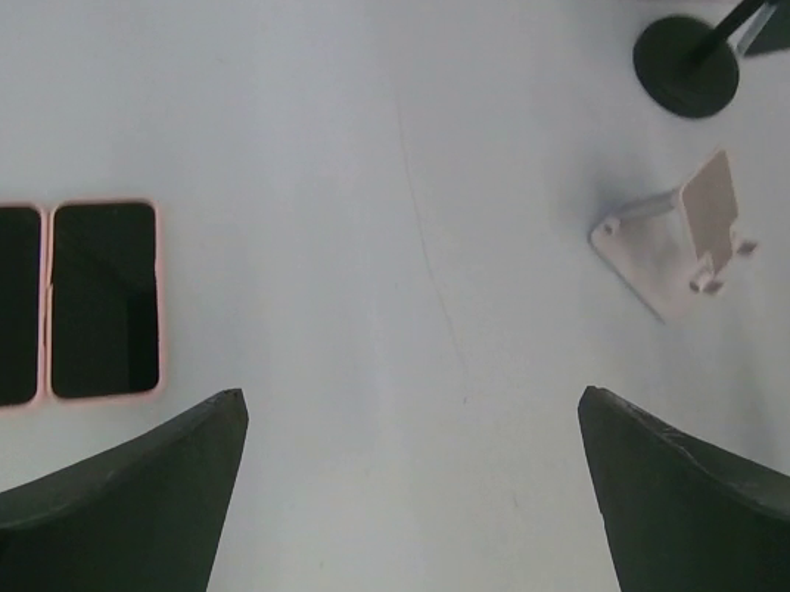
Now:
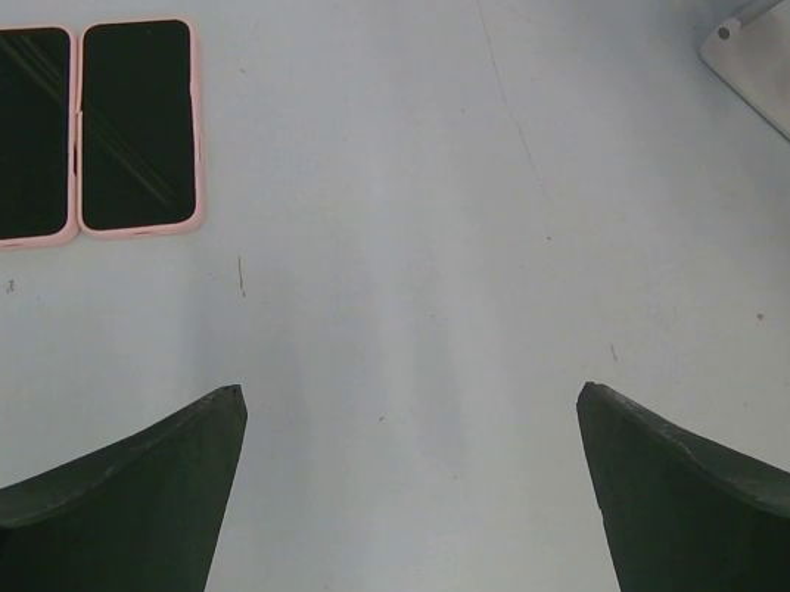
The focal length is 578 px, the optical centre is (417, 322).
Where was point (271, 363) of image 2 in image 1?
[224, 519]
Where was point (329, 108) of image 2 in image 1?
[279, 284]
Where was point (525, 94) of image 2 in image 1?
[448, 275]
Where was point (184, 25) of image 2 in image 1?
[151, 208]
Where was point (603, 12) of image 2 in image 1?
[514, 203]
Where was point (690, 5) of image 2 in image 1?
[583, 199]
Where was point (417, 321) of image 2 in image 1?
[352, 479]
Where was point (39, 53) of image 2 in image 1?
[11, 231]
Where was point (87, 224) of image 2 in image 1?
[56, 393]
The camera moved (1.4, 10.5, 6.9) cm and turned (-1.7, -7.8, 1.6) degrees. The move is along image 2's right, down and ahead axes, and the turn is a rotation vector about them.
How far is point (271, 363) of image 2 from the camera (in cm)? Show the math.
Match in image 1: (224, 519)
Lens distortion: small
Without the rotation = (224, 519) rotated by (1.7, 7.8, -1.6) degrees = (315, 498)
Disparity in y = 498 - 363 = 135 px
Pixels from centre = 498 - 322 = 176 px
Depth = (focal length * move down - pixels from centre * move ahead) / disparity = (578 * 10.5 - 176 * 6.9) / 135 = (6069 - 1214.4) / 135 = 4854.6 / 135 = 36.0 cm
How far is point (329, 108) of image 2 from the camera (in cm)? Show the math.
Match in image 1: (279, 284)
Lens distortion: small
Without the rotation = (279, 284) rotated by (1.7, 7.8, -1.6) degrees = (359, 270)
Disparity in y = 270 - 108 = 162 px
Pixels from centre = 270 - 322 = -52 px
Depth = (focal length * move down - pixels from centre * move ahead) / disparity = (578 * 10.5 - (-52) * 6.9) / 162 = (6069 - (-358.8)) / 162 = 6427.8 / 162 = 39.7 cm
